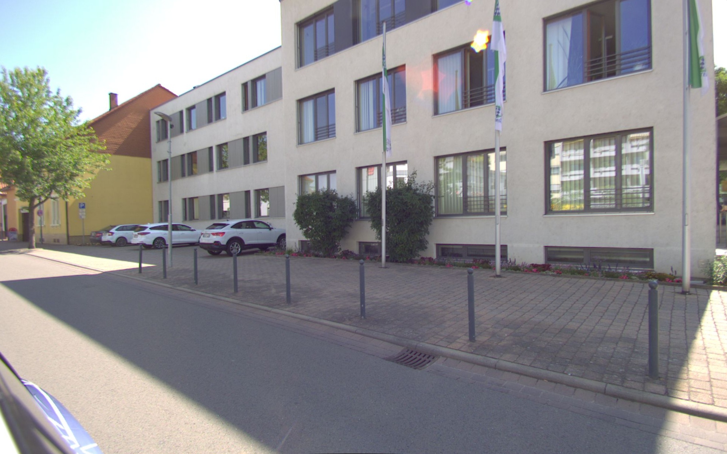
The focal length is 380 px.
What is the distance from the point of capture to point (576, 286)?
7474 millimetres

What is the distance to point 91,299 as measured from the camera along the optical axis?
25.8ft

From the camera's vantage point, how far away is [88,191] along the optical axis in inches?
1142

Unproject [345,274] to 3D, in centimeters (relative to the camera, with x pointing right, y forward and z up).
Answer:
(-35, 1035, -130)

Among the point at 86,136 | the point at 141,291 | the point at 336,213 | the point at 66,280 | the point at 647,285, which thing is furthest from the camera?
the point at 86,136

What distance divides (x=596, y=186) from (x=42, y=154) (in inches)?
1229

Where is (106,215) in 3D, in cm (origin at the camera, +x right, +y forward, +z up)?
(-1986, 2992, 81)

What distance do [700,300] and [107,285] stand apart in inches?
499

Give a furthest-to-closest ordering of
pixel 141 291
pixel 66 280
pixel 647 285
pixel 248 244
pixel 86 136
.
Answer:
pixel 86 136 → pixel 248 244 → pixel 66 280 → pixel 141 291 → pixel 647 285

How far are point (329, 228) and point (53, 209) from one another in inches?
1167

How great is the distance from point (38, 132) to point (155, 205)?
33.0 ft

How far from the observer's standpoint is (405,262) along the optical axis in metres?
11.8

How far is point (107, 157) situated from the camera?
2477cm

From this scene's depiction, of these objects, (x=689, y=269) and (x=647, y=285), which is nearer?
(x=689, y=269)

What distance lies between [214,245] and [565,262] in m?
12.8

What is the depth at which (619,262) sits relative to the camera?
31.0 ft

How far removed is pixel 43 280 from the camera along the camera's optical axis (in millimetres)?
10824

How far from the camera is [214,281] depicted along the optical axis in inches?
386

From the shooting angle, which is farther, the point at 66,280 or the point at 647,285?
the point at 66,280

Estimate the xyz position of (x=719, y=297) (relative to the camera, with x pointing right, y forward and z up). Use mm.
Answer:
(6131, 6402, -1186)

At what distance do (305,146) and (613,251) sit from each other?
11.6 metres

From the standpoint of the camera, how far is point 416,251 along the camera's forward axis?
38.9ft
